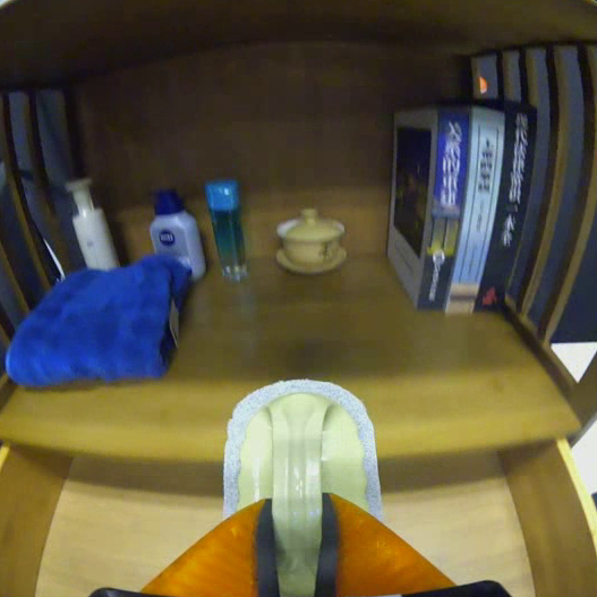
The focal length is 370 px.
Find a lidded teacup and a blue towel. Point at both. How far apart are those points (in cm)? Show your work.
Lidded teacup: pixel (310, 238), depth ~ 42.7 cm
Blue towel: pixel (94, 326), depth ~ 30.2 cm
Difference across the image ~ 24.0 cm
Depth difference = 42.7 - 30.2 = 12.5 cm
Total distance = sqrt(difference across the image**2 + depth difference**2) = sqrt(24.0**2 + 12.5**2) = 27.1 cm
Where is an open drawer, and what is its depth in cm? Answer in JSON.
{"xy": [128, 532], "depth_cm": 30.7}
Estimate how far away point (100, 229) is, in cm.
42.1
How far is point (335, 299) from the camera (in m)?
0.422
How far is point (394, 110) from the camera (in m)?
0.365
